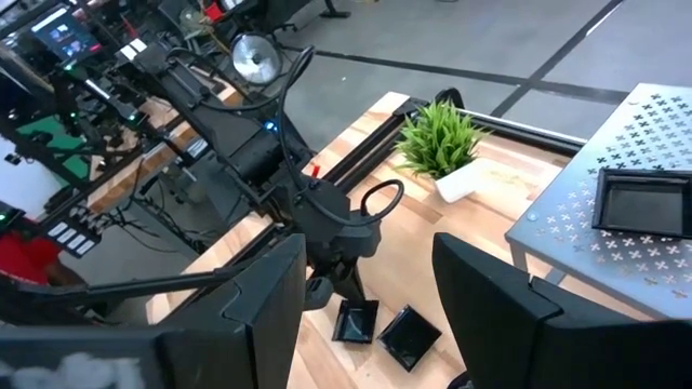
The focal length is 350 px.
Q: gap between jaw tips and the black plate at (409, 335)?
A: 0.391 metres
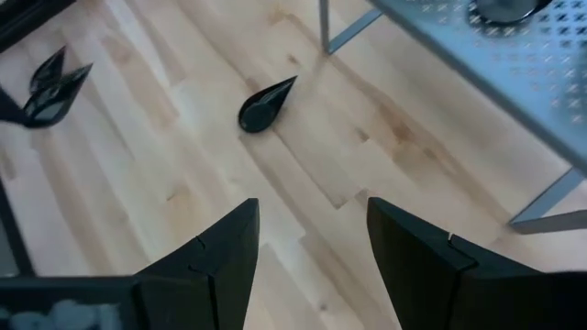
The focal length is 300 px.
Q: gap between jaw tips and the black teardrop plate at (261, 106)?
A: 0.299 metres
